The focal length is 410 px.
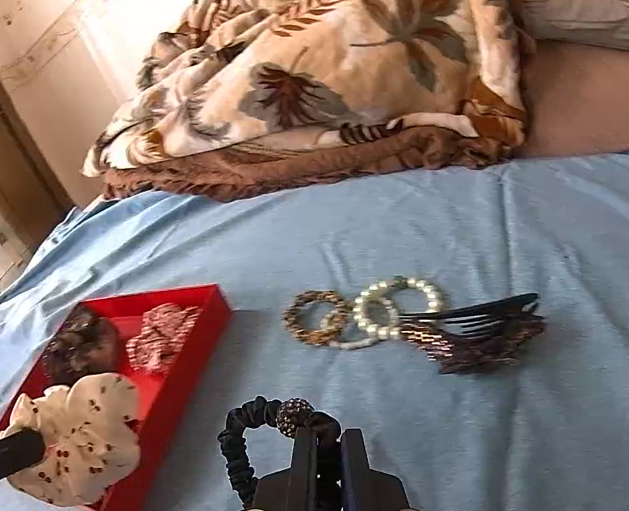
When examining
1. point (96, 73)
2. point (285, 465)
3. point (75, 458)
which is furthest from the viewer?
point (96, 73)

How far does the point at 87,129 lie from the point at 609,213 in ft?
4.369

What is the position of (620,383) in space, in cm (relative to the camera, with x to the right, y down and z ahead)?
(20.1, 7.2, 19.8)

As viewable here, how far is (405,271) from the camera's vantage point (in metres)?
0.358

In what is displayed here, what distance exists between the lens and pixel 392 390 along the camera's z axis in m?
0.264

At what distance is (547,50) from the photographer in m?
0.406

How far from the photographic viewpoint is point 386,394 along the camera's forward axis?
10.32 inches

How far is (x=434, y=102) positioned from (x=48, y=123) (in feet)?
4.168

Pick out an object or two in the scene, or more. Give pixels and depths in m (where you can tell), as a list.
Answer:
- blue bedsheet (625, 406): 0.185 m
- leopard-print bracelet (314, 317)
- beaded ball (296, 412): 0.129 m

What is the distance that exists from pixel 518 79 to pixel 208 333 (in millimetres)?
437

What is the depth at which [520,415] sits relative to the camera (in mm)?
214

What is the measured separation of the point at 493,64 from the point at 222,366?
433 mm

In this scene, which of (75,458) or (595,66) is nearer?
(75,458)

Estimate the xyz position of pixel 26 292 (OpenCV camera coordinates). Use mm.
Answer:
(-592, 45, 677)

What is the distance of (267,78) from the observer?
49.7 centimetres

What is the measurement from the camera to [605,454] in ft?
0.553

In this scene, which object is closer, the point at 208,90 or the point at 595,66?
the point at 595,66

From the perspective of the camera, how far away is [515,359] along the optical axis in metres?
0.247
